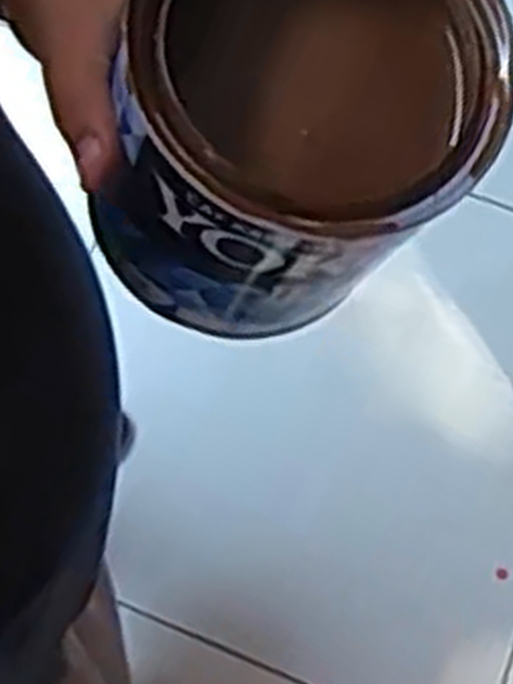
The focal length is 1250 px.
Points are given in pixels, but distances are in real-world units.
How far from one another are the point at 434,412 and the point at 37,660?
1.117m

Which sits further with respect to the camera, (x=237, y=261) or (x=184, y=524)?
(x=184, y=524)

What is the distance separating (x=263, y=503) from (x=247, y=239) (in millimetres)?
1321

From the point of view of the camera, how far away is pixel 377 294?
5.182 ft

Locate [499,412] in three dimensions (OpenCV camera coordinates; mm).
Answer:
(284, 80, 1533)

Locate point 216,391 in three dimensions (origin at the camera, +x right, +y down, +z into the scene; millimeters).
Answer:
(-54, 65, 1692)

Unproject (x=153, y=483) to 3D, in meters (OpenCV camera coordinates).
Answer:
(-0.136, 0.183, 1.663)

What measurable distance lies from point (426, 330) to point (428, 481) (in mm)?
181

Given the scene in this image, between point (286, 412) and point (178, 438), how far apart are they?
0.149 meters

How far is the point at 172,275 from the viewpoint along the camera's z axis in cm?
38.6

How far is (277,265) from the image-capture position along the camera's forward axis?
342mm

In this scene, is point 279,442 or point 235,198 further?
point 279,442

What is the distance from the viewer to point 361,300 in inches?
61.92

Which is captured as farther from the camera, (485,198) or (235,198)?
(485,198)

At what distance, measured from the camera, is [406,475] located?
5.185ft

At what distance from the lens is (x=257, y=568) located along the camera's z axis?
1.600 metres

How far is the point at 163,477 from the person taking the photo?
1663mm

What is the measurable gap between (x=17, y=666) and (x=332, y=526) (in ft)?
3.734

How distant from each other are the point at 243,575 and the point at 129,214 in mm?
1279

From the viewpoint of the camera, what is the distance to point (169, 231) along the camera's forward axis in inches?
13.82

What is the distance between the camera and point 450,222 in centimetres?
159.9
